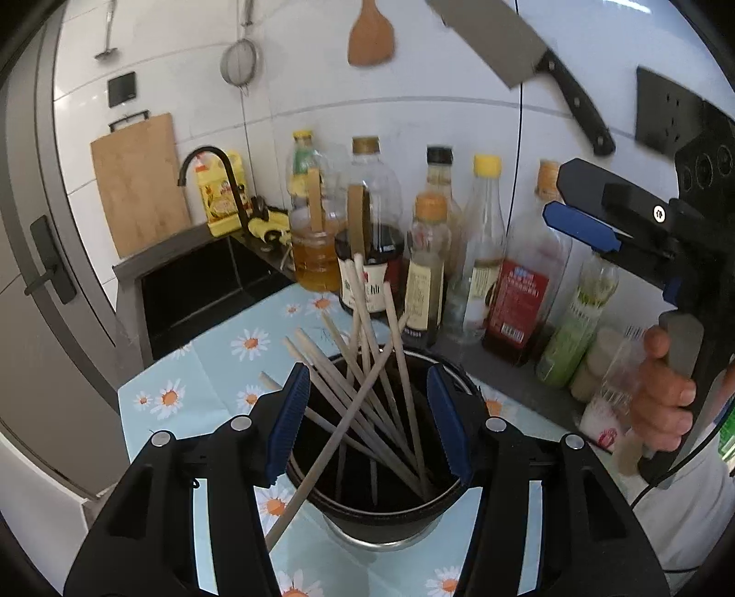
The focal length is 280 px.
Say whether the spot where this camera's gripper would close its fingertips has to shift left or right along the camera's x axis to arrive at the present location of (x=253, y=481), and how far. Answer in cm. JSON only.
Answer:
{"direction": "left", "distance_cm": 3.1}

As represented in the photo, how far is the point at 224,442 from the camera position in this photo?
0.065 m

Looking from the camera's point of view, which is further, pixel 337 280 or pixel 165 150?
pixel 165 150

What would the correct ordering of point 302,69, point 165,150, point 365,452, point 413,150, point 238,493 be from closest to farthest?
1. point 238,493
2. point 365,452
3. point 413,150
4. point 302,69
5. point 165,150

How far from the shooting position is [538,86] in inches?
7.82

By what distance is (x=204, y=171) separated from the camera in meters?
0.646

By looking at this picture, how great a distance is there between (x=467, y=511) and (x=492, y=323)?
0.227 m

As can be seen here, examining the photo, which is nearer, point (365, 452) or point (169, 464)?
point (169, 464)

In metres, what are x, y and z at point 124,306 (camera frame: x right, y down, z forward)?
(-0.577, 0.018, 0.489)

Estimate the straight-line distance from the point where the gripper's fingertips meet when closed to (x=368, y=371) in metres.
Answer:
0.028

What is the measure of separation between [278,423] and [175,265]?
0.783 m

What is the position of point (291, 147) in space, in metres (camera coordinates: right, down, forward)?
(-0.180, -0.356, 0.584)

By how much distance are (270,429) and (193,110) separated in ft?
2.908

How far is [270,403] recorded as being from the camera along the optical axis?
0.089 meters

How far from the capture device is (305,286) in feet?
1.619

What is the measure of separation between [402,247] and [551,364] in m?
0.252

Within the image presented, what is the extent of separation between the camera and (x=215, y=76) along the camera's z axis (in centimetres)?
54.6

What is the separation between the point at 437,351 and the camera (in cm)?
36.9

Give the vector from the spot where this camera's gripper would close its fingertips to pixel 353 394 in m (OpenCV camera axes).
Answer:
(-0.007, 0.017, 0.018)

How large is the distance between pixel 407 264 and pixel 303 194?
0.755ft

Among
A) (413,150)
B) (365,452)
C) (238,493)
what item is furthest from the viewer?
(413,150)

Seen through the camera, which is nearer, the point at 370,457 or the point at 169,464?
the point at 169,464

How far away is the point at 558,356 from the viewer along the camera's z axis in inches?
10.79

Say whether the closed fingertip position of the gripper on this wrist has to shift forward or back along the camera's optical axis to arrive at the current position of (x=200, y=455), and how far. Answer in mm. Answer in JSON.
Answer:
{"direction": "back", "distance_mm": 66}

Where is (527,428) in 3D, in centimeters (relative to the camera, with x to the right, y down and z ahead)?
(18.0, 14.6, 25.9)

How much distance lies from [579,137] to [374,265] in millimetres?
303

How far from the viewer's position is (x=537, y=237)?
0.820 feet
